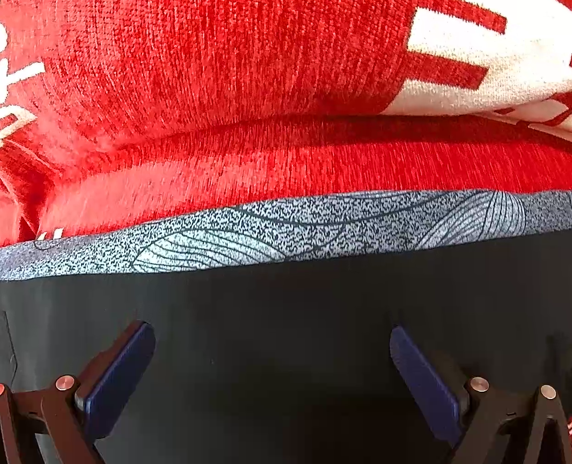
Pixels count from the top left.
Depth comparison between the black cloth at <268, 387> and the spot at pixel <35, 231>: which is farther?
the spot at pixel <35, 231>
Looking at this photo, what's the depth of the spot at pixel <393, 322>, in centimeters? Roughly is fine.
15 cm
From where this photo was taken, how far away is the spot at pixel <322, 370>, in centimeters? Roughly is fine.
14 cm
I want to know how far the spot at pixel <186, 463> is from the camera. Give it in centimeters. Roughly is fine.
12 cm
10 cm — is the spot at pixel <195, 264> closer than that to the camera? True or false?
false
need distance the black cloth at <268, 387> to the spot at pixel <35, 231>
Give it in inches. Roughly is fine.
11 in
